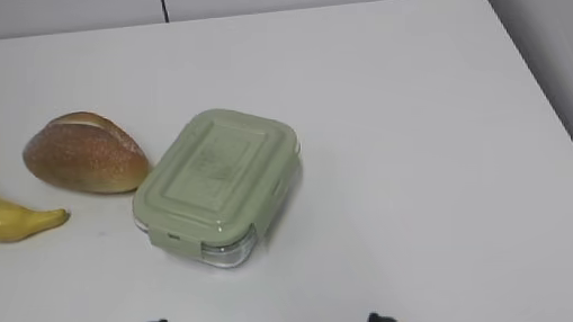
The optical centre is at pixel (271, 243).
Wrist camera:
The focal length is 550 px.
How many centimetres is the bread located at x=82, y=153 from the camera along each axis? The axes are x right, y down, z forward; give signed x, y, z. -16.4, -7.7, 47.9
